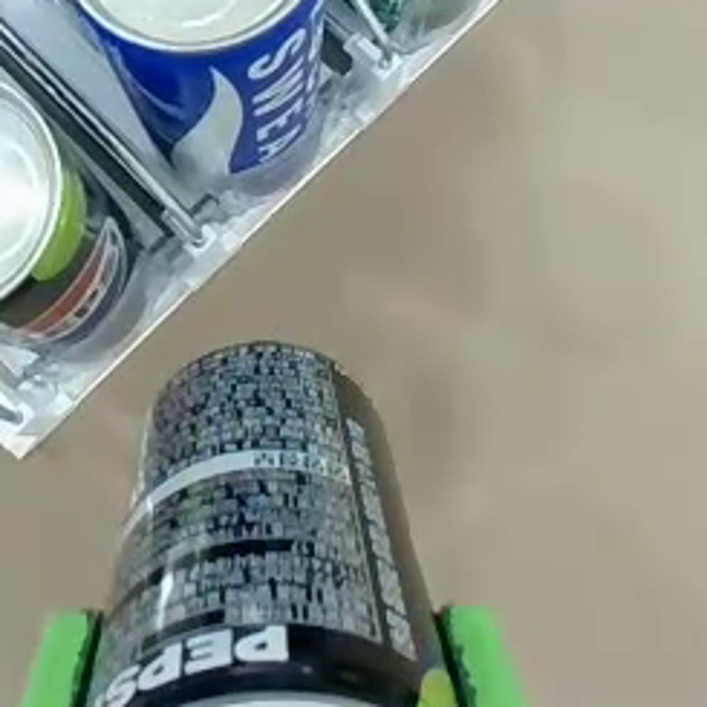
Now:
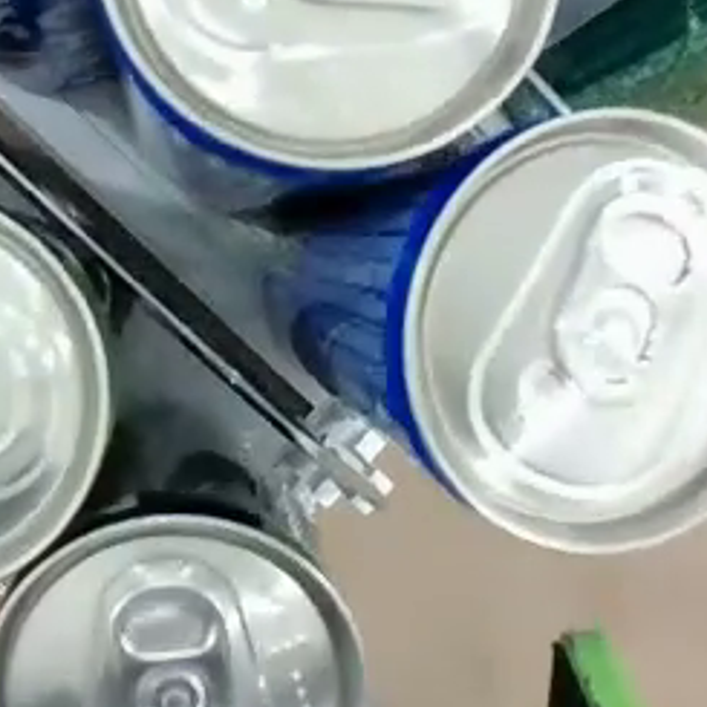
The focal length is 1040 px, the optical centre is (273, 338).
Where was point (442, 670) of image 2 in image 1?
hidden
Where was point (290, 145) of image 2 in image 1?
out of view
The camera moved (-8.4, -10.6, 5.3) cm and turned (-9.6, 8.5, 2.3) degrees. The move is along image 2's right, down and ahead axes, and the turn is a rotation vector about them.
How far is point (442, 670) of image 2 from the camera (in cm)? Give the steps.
In image 1: hidden, so can't triangulate
Depth ≈ 26.9 cm
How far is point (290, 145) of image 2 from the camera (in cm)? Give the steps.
In image 1: out of view, so can't triangulate
Depth ≈ 11.1 cm
